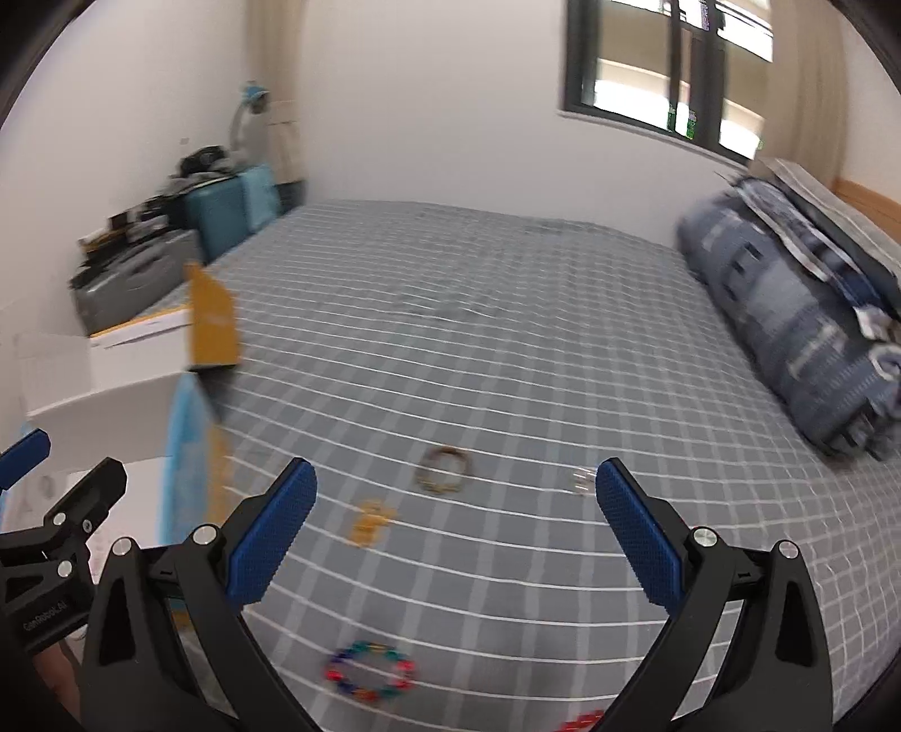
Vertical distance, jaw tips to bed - 8.0 inches
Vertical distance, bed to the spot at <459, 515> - 0.0 inches
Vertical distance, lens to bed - 12.1 inches
